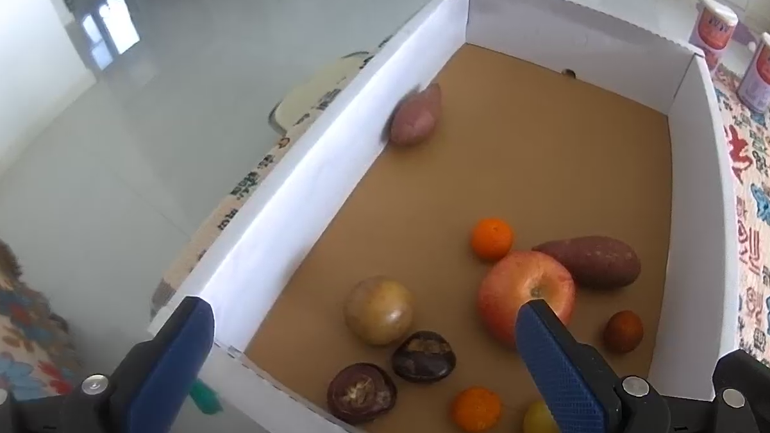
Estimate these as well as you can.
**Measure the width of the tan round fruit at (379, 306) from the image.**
Close to 0.044 m.

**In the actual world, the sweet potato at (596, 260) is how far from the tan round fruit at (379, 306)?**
Somewhere around 0.161 m.

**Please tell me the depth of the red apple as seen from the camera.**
0.229 m from the camera.

